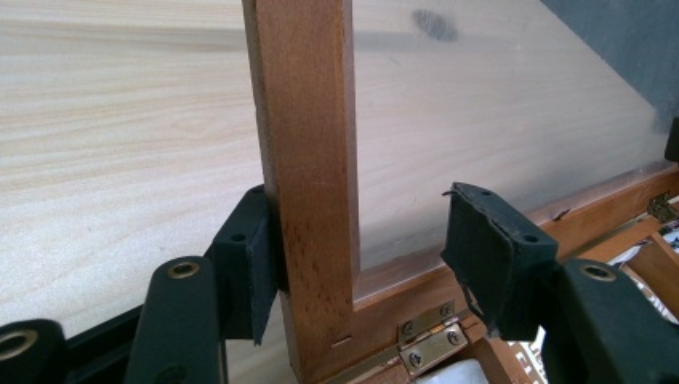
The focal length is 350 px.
Prompt: Between the point at [281, 200] and the brass hinge at [429, 340], what's closest to the camera?
a. the point at [281, 200] b. the brass hinge at [429, 340]
Response: a. the point at [281, 200]

Prompt: Between the point at [492, 354] and the point at [356, 317], what's closest to the camera?
a. the point at [492, 354] b. the point at [356, 317]
Response: b. the point at [356, 317]

Prompt: Between the point at [289, 104] and the point at [140, 146], what's closest to the camera?
a. the point at [140, 146] b. the point at [289, 104]
Response: b. the point at [289, 104]

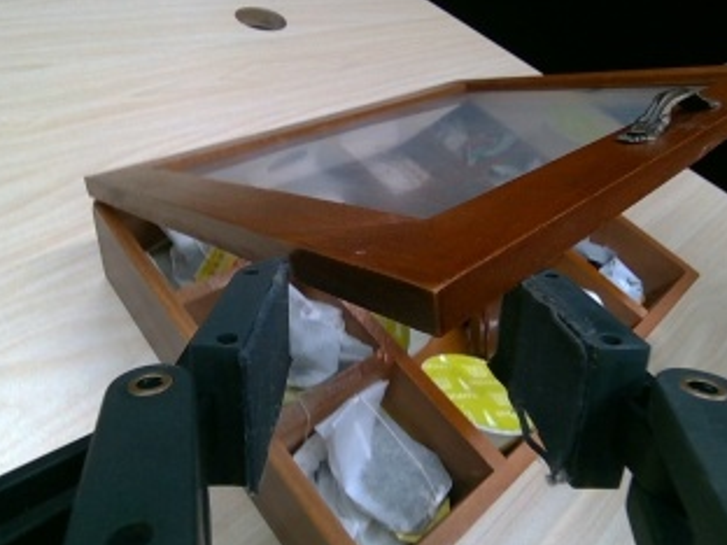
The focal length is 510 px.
Prompt: Between the small metal handle at [662, 110] and the point at [43, 287], what's closest to the camera?
a. the small metal handle at [662, 110] b. the point at [43, 287]
Response: a. the small metal handle at [662, 110]

Prompt: Between the point at [569, 350] and the point at [311, 206], what's closest to the camera?
a. the point at [569, 350] b. the point at [311, 206]
Response: a. the point at [569, 350]

Prompt: Between the point at [469, 238] and the point at [399, 343], what's closest to the camera?
a. the point at [399, 343] b. the point at [469, 238]
Response: b. the point at [469, 238]

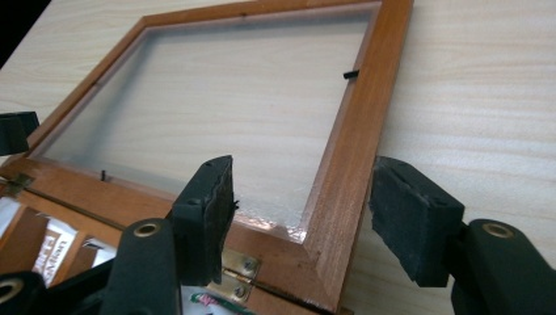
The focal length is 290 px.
Prompt: Between the point at [412, 101] and the hinge at [239, 267], what's closest to the camera?
a. the hinge at [239, 267] b. the point at [412, 101]
Response: a. the hinge at [239, 267]

Prompt: Between the point at [361, 47] and the point at [154, 155], what's closest to the camera?
a. the point at [361, 47] b. the point at [154, 155]
Response: a. the point at [361, 47]

Prompt: Between the point at [525, 49] and the point at [33, 70], what's closest to the camera?
a. the point at [525, 49] b. the point at [33, 70]
Response: a. the point at [525, 49]

